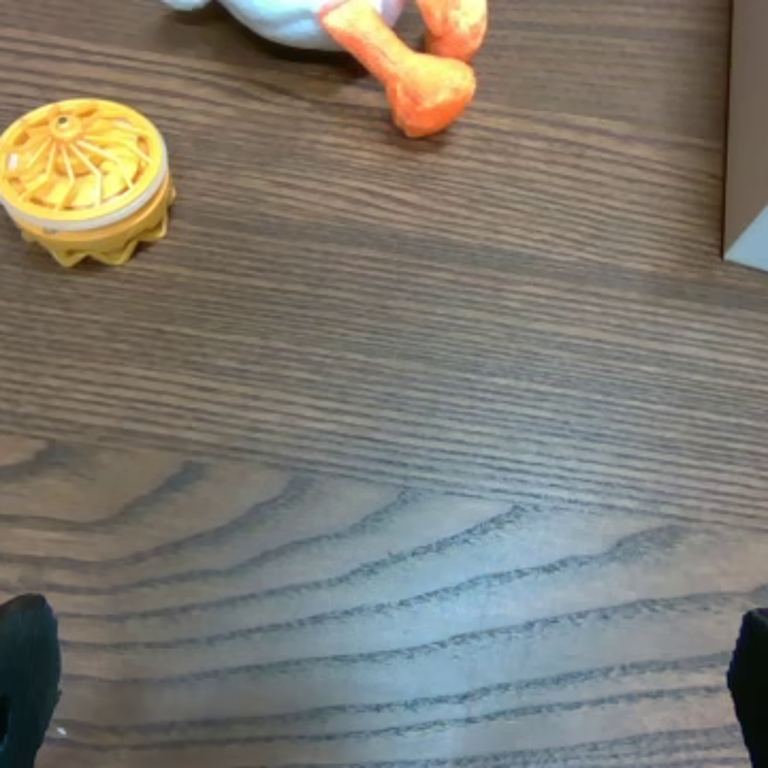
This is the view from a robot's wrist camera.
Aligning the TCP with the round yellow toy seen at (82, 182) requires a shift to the left.
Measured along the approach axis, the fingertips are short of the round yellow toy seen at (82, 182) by 0.136 meters.
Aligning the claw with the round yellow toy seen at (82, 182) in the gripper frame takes 0.093 meters left and 0.037 meters up.
